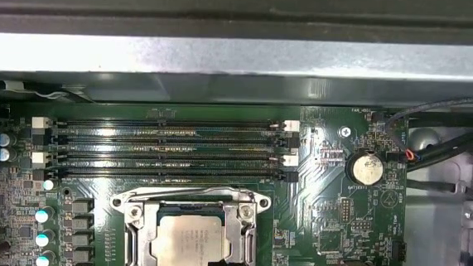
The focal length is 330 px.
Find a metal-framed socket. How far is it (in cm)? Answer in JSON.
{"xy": [134, 234], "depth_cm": 20.9}
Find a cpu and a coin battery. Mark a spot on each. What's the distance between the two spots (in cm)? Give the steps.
Cpu: pixel (192, 247), depth ~ 20.8 cm
Coin battery: pixel (366, 168), depth ~ 21.2 cm
Offset across the image ~ 12.3 cm
Depth offset = 21.2 - 20.8 = 0.4 cm
Distance = sqrt(offset across the image**2 + depth offset**2) = sqrt(12.3**2 + 0.4**2) = 12.3 cm
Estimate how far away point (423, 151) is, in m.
0.23
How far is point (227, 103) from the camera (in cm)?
21.1
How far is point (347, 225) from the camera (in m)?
0.22
